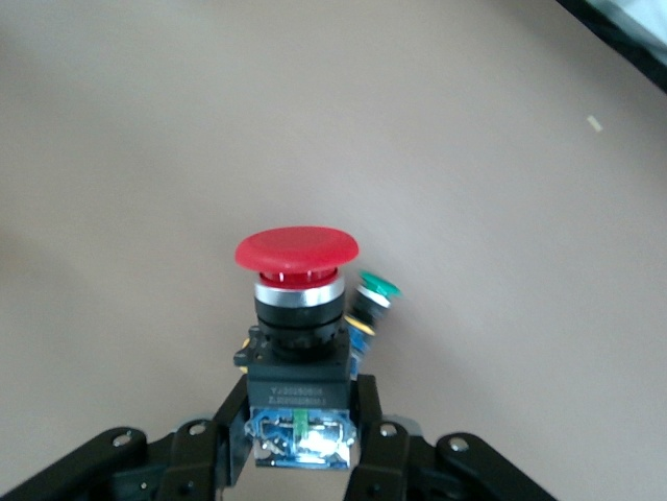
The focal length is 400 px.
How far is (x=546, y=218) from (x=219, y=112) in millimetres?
318

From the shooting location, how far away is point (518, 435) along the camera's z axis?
14.08 inches

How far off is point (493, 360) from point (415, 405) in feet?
0.27

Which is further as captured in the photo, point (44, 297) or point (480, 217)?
point (44, 297)

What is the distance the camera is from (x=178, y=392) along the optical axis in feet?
1.28

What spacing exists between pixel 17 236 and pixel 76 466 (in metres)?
0.41

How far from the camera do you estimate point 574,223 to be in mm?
353

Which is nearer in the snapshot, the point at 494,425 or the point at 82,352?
the point at 494,425

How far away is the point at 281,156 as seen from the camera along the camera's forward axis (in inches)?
14.95

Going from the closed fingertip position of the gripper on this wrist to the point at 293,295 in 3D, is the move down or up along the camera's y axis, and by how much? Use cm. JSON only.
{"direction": "up", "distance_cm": 4.7}

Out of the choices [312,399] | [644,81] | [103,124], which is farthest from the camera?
[103,124]

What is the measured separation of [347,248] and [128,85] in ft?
1.23

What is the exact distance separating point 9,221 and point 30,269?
0.05 metres

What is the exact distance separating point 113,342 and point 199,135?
22.2 cm

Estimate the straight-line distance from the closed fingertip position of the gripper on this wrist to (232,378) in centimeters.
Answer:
24.6

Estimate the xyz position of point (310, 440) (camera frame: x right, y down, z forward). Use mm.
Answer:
(-9, 62, 132)

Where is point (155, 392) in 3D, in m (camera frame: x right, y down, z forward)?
(-0.177, 0.138, 0.393)

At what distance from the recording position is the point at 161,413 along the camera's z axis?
0.39 meters

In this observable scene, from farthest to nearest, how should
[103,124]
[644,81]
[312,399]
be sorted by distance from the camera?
[103,124], [644,81], [312,399]

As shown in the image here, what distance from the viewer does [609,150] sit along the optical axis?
350 mm

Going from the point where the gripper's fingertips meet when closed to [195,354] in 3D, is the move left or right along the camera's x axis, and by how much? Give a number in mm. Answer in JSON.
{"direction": "left", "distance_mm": 125}

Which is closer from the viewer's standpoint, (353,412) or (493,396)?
(353,412)

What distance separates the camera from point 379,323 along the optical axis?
370 mm

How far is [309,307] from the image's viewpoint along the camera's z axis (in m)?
0.12

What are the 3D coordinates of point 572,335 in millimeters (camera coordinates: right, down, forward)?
(209, 73, 353)

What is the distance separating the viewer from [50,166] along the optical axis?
40.4 centimetres

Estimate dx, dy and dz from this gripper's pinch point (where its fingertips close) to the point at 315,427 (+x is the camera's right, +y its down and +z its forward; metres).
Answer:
(0.004, -0.003, -0.034)
